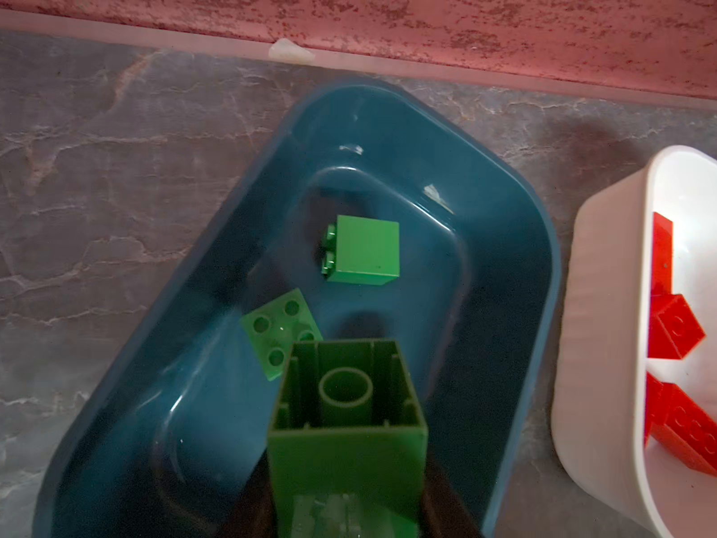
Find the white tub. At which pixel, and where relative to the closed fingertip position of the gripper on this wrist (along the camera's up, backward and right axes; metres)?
(598, 326), offset (0.015, -0.114, 0.164)

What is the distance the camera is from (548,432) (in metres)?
0.226

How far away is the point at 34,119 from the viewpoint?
169 mm

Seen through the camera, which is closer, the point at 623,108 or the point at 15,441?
the point at 15,441

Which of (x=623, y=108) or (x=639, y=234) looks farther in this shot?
(x=623, y=108)

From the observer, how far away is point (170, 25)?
21.8 centimetres

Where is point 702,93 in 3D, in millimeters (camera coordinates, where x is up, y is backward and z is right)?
(205, -394, 428)

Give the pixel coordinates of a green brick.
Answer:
(347, 433)

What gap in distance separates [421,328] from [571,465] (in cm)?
12.8

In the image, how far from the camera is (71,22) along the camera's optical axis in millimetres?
196

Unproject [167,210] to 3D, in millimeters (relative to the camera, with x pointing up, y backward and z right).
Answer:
(34, -181, -118)

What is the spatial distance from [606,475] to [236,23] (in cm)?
37.1

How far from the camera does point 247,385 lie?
0.563 ft

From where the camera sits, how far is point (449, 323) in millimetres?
213

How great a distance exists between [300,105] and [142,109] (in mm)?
121

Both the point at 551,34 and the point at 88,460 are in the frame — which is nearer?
the point at 88,460

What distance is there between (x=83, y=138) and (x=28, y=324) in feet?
0.342

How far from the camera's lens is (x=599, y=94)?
0.323 meters

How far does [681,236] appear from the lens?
11.37 inches

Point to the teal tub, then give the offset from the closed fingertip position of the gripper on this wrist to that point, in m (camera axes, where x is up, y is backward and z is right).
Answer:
(520, 260), offset (0.055, -0.095, 0.103)
